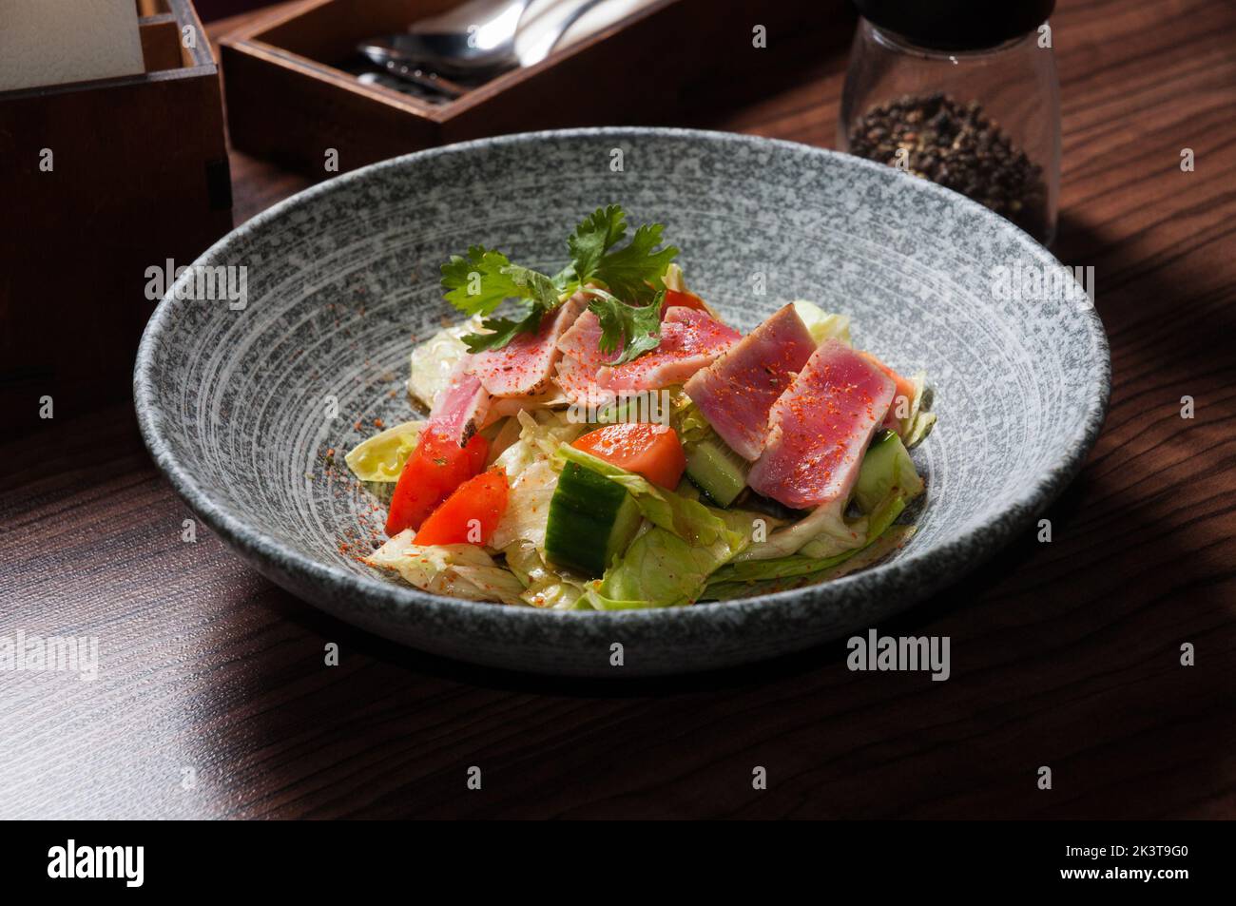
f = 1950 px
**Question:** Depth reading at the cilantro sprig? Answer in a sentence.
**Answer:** I'd say 528 millimetres.

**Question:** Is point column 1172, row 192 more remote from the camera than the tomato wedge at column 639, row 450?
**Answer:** Yes.

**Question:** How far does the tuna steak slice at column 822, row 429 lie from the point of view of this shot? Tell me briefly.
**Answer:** About 487 millimetres from the camera.

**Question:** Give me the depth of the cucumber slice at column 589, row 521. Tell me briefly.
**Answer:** Roughly 467 millimetres.

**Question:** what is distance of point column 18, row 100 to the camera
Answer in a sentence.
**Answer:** I'd say 505 millimetres.

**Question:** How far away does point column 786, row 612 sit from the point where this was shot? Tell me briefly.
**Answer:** Approximately 407 millimetres.

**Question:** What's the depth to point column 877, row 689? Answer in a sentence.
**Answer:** The depth is 463 millimetres.

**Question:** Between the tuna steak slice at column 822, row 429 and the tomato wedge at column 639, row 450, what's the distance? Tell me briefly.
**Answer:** Looks like 48 millimetres.

